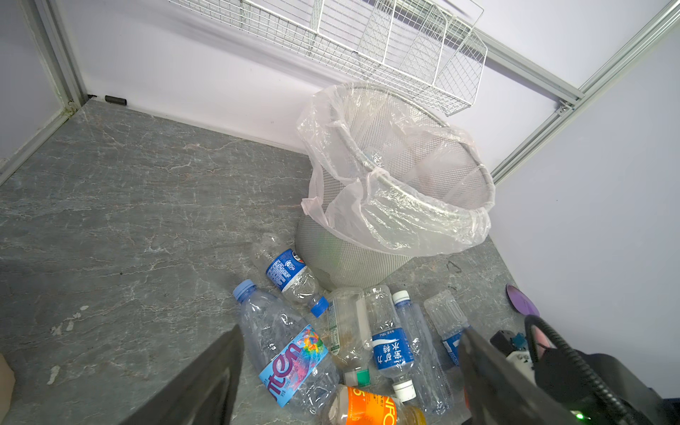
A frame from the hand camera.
[INFO] viewer distance to the bin @ (345,265): 0.384 meters.
[INFO] depth to point (315,326): 0.393 meters.
[INFO] estimated depth of point (180,368): 0.312 meters.
[INFO] point (69,310) distance from viewpoint: 0.304 meters.
[INFO] d(the bin @ (345,265), point (370,25)): 0.462 meters.
